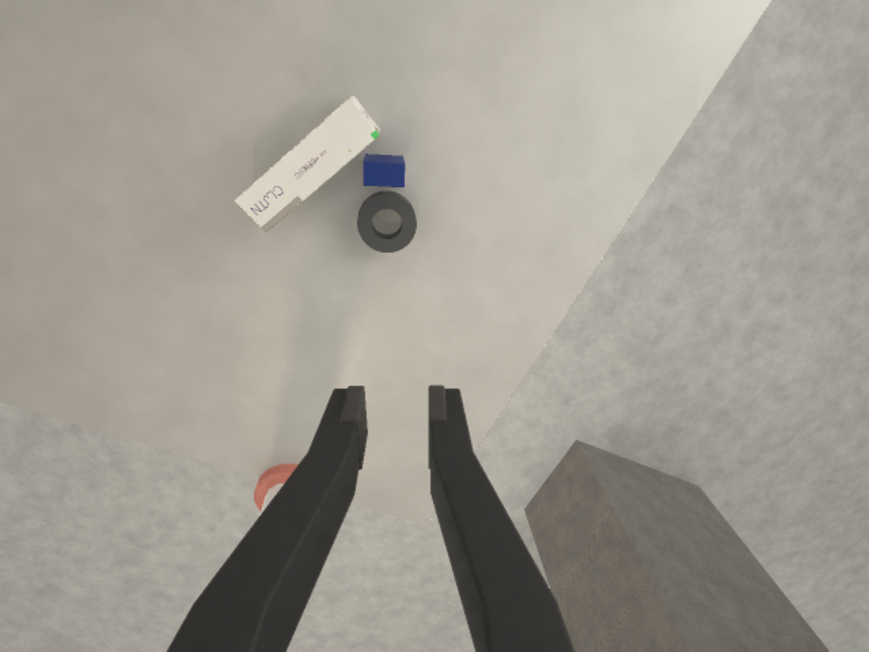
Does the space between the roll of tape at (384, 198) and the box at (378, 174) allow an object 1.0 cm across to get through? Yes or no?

Yes

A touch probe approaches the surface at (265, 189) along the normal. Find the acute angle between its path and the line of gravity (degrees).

0°

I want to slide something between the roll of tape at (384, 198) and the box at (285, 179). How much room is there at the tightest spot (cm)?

4.3 cm

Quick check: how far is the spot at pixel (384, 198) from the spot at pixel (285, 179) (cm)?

10.2 cm

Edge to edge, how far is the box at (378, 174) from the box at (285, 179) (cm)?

0.8 cm

